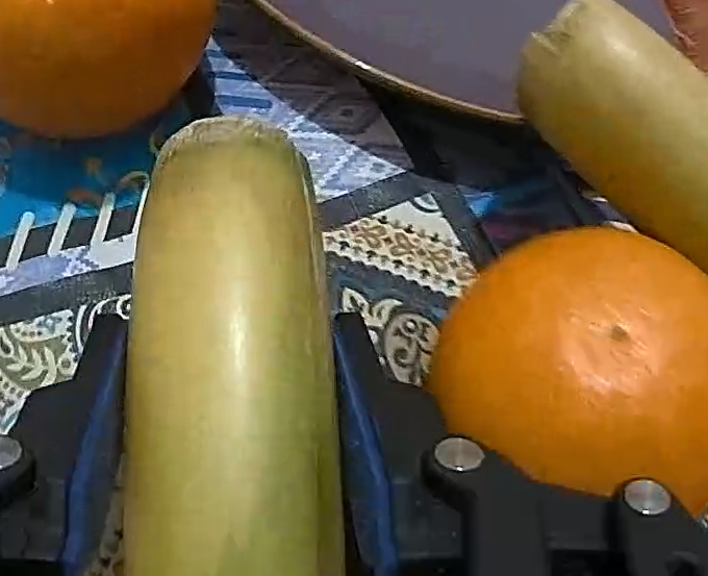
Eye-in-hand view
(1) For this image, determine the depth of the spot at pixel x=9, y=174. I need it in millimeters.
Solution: Maybe 137 millimeters.
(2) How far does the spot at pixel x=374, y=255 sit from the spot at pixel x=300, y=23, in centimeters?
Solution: About 6.0 centimeters.
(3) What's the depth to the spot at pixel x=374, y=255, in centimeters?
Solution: Close to 14.8 centimeters.
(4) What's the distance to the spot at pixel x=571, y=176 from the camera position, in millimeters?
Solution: 168 millimeters.
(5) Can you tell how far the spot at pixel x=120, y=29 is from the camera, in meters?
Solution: It's 0.114 meters away.
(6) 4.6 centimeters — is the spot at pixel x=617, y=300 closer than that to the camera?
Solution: No
